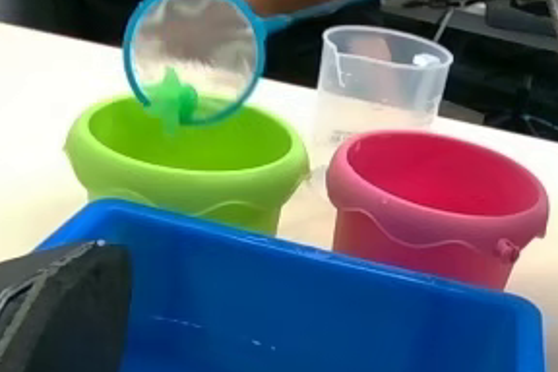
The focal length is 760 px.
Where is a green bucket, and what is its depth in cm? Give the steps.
Position in the image: (152, 173)
Edges: (70, 132), (302, 178)
Size in the image = sqrt((302 - 70)^2 + (178 - 132)^2) = 237 px
Physical size ≈ 11.0 cm
Depth = focal length * physical size / size in the image = 760 * 11.0 / 237 = 35.3 cm
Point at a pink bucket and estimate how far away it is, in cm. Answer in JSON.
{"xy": [444, 179], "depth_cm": 40.0}
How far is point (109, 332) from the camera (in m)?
0.089
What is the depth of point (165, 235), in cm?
32.1
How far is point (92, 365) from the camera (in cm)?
8.1
